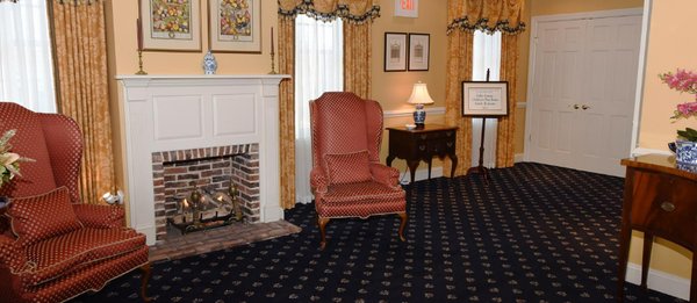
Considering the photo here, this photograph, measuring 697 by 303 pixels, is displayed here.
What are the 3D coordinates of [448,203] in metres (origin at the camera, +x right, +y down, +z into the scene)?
(1.14, 0.59, 6.18)

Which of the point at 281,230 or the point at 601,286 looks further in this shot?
the point at 281,230

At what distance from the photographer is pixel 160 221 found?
4809mm

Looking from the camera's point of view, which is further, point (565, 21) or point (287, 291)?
point (565, 21)

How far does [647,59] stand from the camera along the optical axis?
12.5 ft

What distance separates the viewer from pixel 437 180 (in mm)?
7434

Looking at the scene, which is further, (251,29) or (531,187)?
(531,187)

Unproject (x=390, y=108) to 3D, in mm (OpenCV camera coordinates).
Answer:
(549, -557, 7027)

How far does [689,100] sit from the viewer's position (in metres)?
3.63

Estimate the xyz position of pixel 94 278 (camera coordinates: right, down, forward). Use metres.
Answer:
(-1.53, 0.76, 3.26)

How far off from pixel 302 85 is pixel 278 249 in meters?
2.08

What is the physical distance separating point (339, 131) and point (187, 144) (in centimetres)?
143

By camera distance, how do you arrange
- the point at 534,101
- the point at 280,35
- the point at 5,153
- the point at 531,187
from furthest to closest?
the point at 534,101 > the point at 531,187 > the point at 280,35 > the point at 5,153

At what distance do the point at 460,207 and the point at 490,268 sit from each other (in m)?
1.82

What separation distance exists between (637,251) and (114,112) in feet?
14.3

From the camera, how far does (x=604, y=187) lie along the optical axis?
7000mm

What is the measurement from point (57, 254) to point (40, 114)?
1176 millimetres

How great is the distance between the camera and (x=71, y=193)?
380cm

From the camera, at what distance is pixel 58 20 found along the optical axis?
4.38 meters

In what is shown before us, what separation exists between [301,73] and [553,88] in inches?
172

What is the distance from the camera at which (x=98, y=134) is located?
4.68m

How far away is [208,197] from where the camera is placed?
5273 mm

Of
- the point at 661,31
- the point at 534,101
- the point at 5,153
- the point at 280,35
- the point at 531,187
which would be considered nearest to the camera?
the point at 5,153
